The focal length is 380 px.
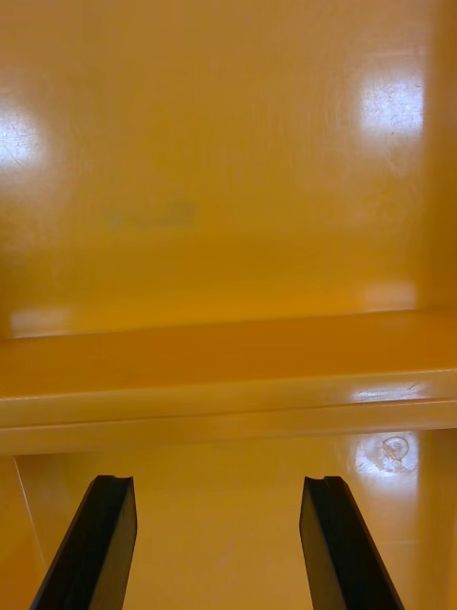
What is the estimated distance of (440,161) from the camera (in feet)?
0.650

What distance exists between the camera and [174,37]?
0.600 ft

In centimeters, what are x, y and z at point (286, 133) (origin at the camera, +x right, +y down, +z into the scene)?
(3.4, -8.9, 19.5)

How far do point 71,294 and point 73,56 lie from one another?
123 millimetres

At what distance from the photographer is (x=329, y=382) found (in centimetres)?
16.3

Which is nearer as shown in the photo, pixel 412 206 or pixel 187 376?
pixel 187 376

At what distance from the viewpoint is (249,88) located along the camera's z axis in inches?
7.43

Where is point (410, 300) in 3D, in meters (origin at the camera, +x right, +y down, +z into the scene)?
(0.112, -0.002, 0.220)

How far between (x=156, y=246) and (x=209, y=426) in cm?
10.2

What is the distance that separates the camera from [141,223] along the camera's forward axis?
0.208 meters

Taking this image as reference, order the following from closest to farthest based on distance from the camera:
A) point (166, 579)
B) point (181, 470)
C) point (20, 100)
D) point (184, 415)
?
point (184, 415) < point (20, 100) < point (181, 470) < point (166, 579)

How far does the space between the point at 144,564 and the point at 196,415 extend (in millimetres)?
189

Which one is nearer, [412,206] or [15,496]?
[412,206]

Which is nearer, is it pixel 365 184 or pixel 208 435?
pixel 208 435

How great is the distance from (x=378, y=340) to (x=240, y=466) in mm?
130

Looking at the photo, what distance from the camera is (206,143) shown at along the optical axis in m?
0.196

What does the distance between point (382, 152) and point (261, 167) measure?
64mm

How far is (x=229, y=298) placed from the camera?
220 mm

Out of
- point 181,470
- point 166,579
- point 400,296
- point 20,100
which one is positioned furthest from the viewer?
point 166,579

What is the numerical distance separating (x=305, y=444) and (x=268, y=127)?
195 mm

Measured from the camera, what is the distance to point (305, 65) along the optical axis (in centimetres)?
18.6

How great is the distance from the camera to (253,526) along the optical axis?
268 mm

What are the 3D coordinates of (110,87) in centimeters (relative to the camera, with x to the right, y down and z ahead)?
(-5.6, -11.0, 18.9)
